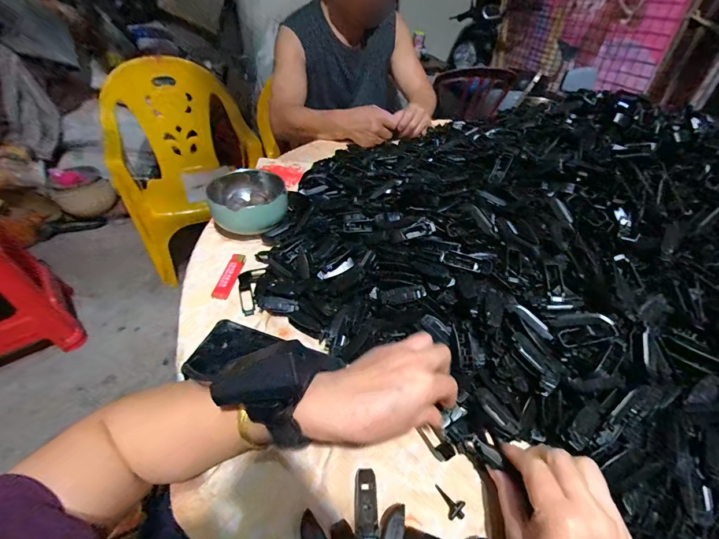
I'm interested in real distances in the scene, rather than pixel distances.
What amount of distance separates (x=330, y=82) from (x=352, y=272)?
2.717ft

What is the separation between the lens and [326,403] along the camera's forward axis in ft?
0.795

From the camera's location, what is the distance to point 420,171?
17.83 inches

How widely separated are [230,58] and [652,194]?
8.434 ft

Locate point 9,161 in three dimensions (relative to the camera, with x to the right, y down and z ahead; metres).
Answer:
(-1.601, -0.495, 1.487)

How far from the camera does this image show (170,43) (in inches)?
72.58

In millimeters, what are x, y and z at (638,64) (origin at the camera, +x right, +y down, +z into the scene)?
(1613, -1188, 1896)

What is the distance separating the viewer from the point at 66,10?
1.370m

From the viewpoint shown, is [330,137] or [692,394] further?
[330,137]

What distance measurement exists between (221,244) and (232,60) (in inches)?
89.41

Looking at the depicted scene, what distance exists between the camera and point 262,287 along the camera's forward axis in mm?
425

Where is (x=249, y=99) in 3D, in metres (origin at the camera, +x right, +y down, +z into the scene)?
(-0.839, -1.296, 2.485)

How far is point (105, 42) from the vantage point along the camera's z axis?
1833 mm

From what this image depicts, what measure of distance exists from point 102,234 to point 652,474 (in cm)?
233.2

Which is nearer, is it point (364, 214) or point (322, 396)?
point (322, 396)

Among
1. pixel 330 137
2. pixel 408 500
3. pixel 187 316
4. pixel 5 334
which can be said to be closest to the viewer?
pixel 408 500

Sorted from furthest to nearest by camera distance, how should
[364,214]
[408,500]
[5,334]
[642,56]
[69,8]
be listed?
[642,56]
[69,8]
[5,334]
[364,214]
[408,500]

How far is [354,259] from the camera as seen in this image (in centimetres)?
42.4

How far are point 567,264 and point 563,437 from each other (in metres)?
0.172

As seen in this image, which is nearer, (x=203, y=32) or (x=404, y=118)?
(x=404, y=118)

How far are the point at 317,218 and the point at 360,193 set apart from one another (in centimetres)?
7.5

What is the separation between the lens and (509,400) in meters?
0.323

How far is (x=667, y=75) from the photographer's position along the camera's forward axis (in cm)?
186.0
